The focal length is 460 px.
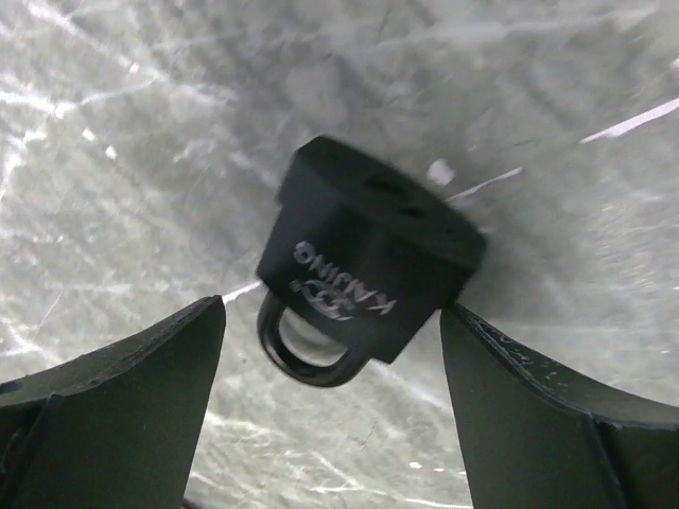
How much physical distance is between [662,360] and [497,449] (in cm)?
7.6

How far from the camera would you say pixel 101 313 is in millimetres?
220

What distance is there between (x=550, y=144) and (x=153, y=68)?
0.404 feet

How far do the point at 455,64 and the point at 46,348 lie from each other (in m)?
0.254

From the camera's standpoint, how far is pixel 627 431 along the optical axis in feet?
0.163

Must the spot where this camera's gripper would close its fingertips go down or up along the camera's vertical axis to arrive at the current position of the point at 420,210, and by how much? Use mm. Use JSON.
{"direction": "up", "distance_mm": 31}

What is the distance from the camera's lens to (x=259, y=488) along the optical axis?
0.242 metres

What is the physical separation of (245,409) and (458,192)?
14.5cm

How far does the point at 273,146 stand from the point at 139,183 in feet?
0.200

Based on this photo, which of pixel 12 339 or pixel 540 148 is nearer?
pixel 540 148

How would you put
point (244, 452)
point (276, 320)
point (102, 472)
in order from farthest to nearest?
point (244, 452), point (276, 320), point (102, 472)

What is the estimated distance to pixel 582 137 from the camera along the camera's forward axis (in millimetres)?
114

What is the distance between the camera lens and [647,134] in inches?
4.28

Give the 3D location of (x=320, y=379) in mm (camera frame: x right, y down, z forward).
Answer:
(-7, 46, 168)

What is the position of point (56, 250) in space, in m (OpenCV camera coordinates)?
(-0.128, -0.002, 0.209)

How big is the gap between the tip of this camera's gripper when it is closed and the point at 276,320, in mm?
28

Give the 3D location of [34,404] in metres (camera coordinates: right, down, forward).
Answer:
(-0.043, 0.021, 0.065)

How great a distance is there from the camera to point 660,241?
119 millimetres

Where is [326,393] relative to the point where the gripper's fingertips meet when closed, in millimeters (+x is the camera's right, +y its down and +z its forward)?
(-3, 40, 41)

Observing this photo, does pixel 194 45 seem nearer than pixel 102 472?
No

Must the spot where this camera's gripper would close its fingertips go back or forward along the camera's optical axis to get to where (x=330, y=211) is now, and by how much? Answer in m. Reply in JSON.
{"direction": "back", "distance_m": 0.028}

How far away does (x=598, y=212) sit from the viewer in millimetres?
121

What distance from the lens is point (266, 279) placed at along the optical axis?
0.139 meters

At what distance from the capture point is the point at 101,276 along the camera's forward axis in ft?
0.678

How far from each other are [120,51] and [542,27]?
12.8cm

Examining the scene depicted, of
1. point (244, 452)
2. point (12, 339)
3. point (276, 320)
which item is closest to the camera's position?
point (276, 320)

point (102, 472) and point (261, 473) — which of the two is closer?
point (102, 472)
